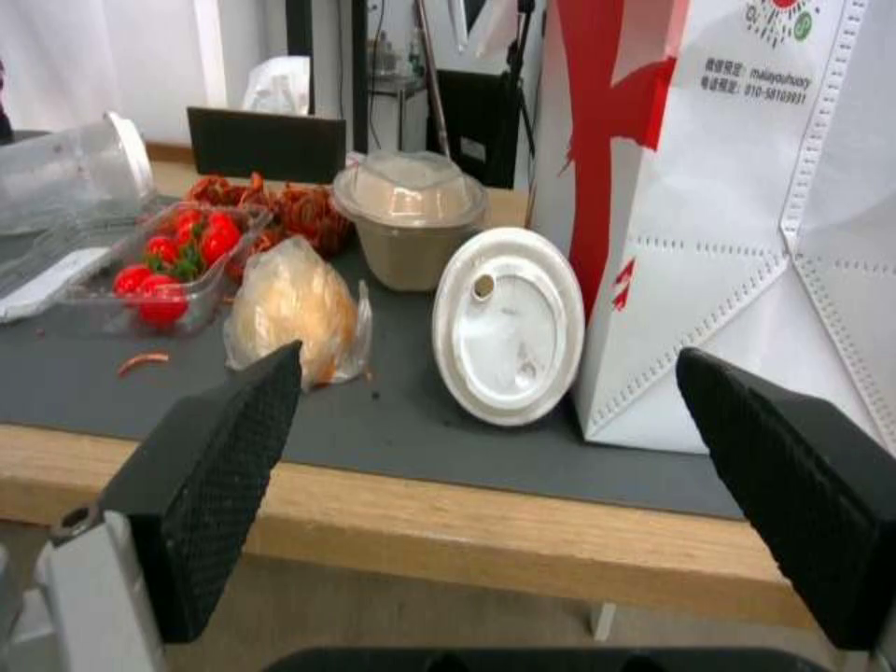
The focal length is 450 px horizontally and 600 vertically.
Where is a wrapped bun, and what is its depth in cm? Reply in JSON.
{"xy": [296, 313], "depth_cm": 30.8}
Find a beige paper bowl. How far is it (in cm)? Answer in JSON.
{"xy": [411, 219], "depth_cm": 38.2}
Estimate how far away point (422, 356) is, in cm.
34.5
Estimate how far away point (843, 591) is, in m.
0.07
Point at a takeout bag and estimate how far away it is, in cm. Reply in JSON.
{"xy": [738, 197], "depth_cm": 22.9}
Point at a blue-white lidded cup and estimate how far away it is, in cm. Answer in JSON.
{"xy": [509, 328], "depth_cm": 27.0}
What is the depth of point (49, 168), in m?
0.47
